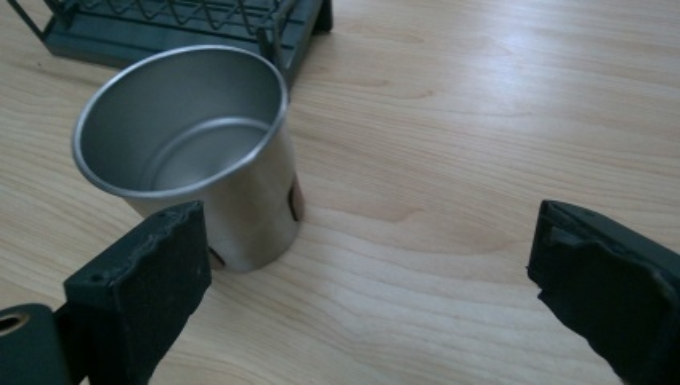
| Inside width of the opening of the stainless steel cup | 74mm |
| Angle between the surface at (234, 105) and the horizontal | 83 deg |
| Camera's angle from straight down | 33 deg |
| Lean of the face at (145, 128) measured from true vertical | 4 deg |
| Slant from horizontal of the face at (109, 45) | 22 deg |
